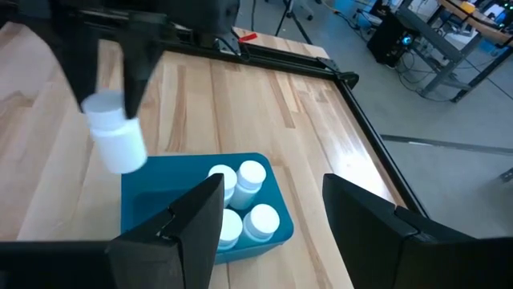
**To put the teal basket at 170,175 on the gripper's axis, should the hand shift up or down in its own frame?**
Go down.

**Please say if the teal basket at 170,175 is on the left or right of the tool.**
I'd say left.

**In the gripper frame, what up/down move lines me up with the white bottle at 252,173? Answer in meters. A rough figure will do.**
You'd move 0.10 m down.

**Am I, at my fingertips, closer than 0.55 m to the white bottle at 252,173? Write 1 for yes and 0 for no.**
1

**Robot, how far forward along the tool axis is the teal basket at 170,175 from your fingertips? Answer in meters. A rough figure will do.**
0.21 m in the pointing direction.

